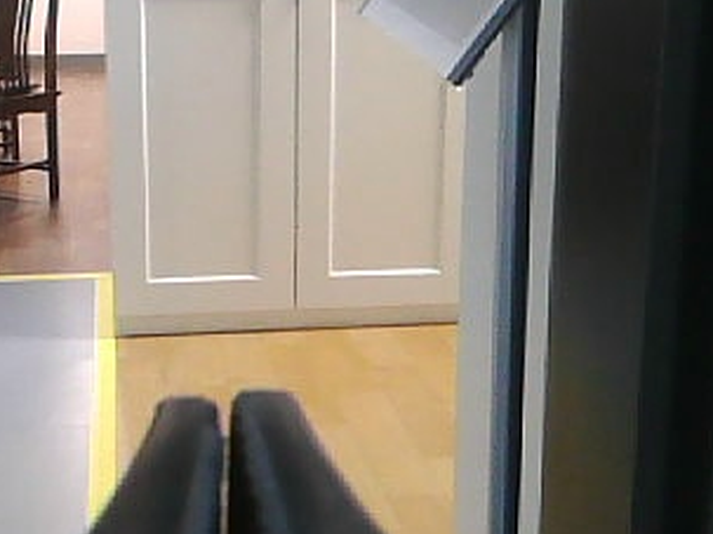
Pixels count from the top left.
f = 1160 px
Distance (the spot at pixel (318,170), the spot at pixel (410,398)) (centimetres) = 57.2
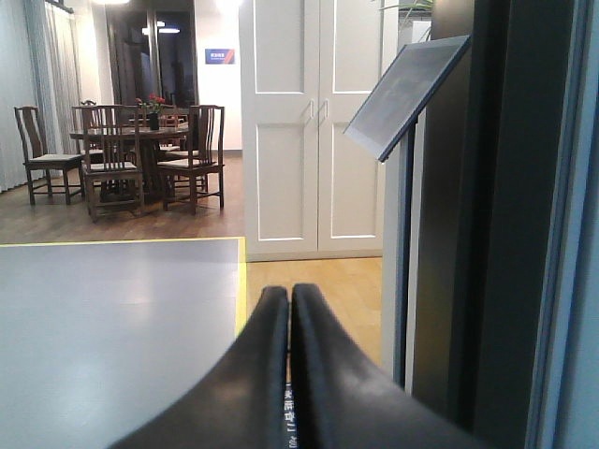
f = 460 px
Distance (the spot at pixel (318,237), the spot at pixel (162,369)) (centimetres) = 117.7
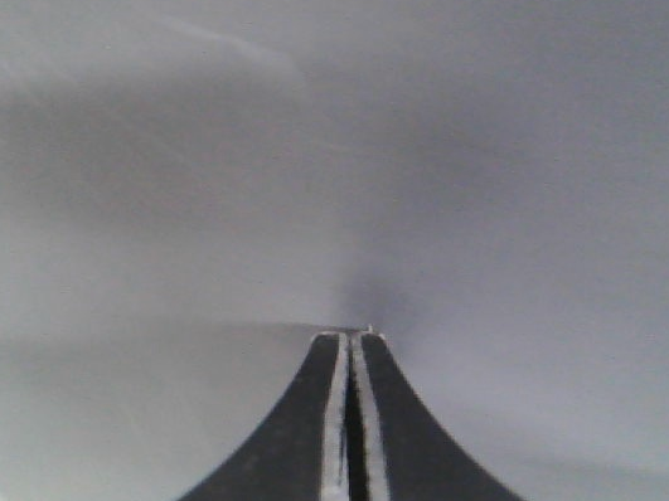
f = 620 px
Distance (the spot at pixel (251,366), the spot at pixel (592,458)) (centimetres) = 7.9
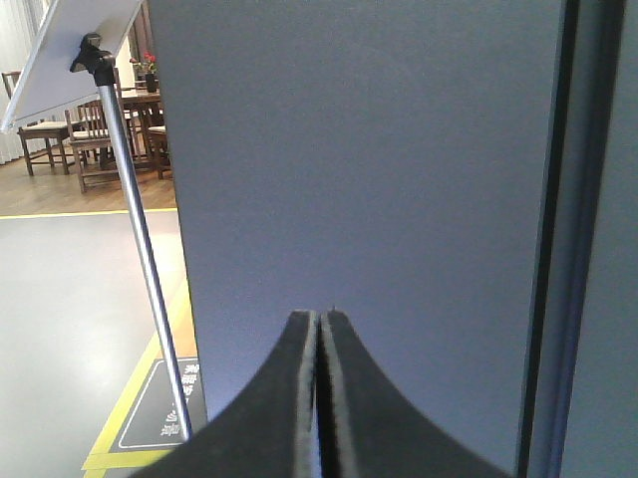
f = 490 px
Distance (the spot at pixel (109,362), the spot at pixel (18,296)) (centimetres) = 87.9
